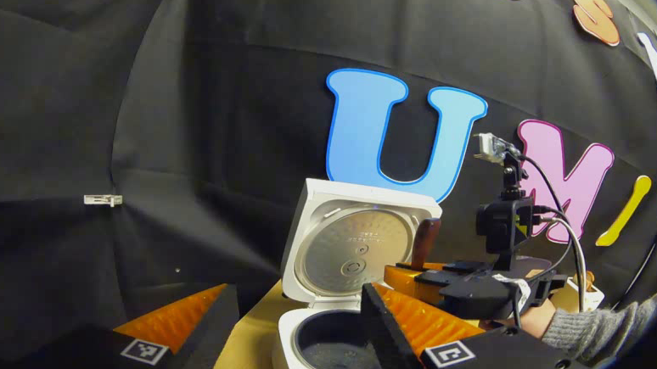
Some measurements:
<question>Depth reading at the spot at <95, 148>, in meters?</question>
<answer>0.422</answer>
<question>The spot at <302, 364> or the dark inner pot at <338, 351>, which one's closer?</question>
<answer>spot at <302, 364></answer>
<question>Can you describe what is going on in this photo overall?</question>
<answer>A gripper with orange fingers is in front of an open white appliance that looks like a rice cooker. Another gripper device with a camera and cables is on the right, near a person's sleeved arm. Large colourful letters decorate the backdrop behind them.</answer>
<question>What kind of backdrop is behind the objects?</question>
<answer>The backdrop is a dark, slightly wrinkled sheet that looks like black fabric.</answer>
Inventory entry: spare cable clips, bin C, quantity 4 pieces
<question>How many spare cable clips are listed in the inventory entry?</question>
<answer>The entry lists 4 pieces.</answer>
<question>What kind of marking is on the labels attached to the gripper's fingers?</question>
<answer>The labels carry black-and-white square patterns that look like fiducial markers.</answer>
